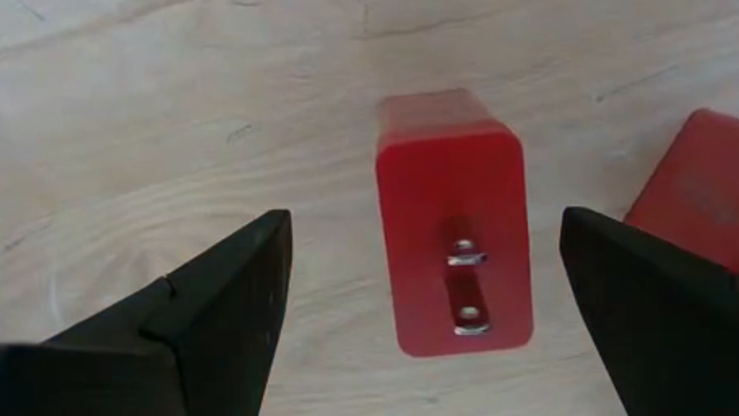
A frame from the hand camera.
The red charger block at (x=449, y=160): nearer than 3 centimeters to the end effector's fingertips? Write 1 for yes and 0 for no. 1
